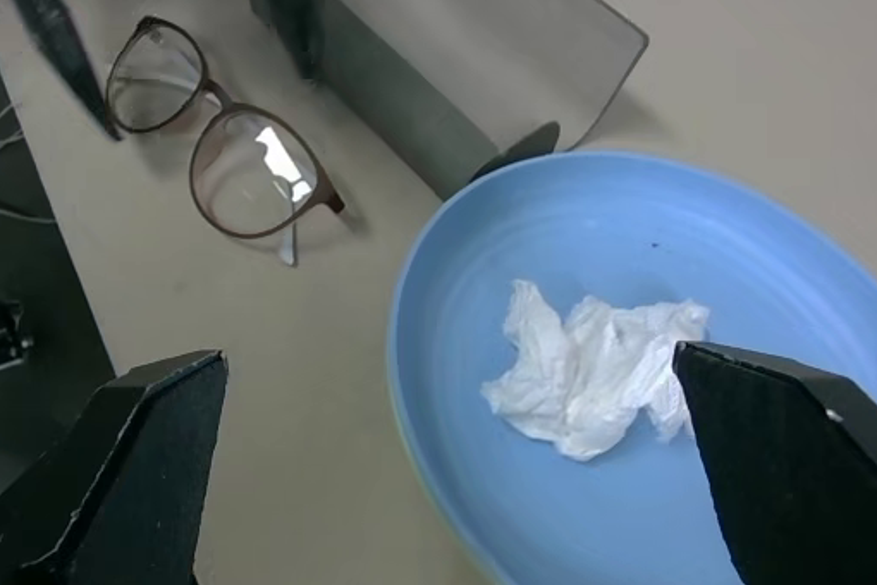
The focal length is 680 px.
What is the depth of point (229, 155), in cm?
27.2
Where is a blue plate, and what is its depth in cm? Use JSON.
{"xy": [607, 548], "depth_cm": 20.0}
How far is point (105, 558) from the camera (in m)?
0.06
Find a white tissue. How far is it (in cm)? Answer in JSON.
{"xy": [583, 375], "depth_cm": 20.5}
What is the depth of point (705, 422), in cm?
9.1
